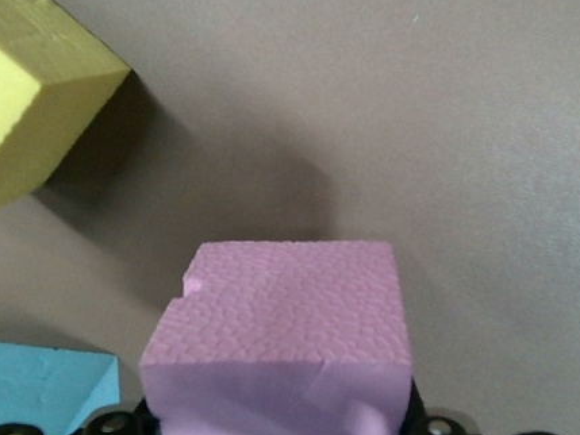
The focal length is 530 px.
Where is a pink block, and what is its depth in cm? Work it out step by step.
Pixel: (279, 364)
Edges: (142, 378), (410, 378)
Size in pixels = 410 - 142 = 268 px
True size ~ 5.9 cm
Depth = focal length * true size / size in pixels = 530 * 5.9 / 268 = 11.7 cm
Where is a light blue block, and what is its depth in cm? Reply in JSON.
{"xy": [46, 388], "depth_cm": 19.9}
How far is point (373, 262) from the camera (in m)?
0.151
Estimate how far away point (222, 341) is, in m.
0.120
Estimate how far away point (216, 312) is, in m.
0.129
